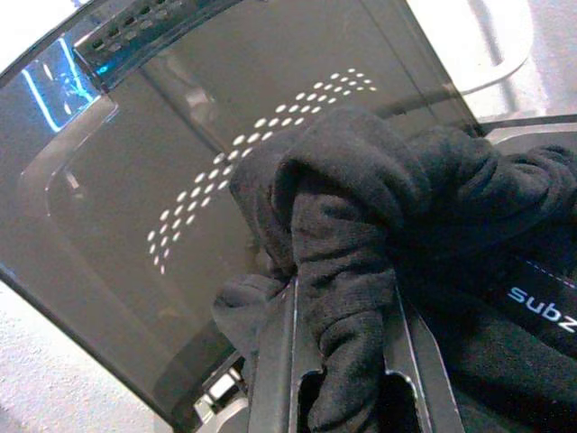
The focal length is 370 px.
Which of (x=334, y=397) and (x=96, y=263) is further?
(x=96, y=263)

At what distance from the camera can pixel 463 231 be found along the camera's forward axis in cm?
8.8

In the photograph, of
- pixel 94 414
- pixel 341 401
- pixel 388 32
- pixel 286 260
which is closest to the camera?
pixel 341 401

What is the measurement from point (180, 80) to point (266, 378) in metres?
0.279

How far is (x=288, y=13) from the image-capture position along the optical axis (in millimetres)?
317

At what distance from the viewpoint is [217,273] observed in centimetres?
32.4

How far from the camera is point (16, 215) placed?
0.266 metres

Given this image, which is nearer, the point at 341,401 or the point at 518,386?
the point at 341,401

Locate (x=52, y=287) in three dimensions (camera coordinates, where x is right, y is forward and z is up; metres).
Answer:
(-0.180, 0.277, -0.055)

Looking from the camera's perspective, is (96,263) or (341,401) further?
(96,263)

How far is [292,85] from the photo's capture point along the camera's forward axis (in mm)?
326

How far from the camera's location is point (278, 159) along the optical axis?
0.086 m

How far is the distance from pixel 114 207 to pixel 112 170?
2.9 cm

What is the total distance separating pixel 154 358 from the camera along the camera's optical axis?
309mm

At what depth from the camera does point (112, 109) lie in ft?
0.912

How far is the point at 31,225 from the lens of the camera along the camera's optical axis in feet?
0.884

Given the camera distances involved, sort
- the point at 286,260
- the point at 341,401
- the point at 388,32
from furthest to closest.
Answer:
the point at 388,32, the point at 286,260, the point at 341,401

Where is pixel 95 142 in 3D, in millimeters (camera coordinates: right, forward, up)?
(-148, 276, 55)

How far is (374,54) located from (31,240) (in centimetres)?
33.5

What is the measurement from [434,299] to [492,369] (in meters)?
0.023

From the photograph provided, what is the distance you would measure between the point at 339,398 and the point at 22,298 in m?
0.298

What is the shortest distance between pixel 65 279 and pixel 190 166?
0.129 meters

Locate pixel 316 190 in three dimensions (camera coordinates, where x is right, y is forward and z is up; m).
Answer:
(0.005, 0.073, 0.005)
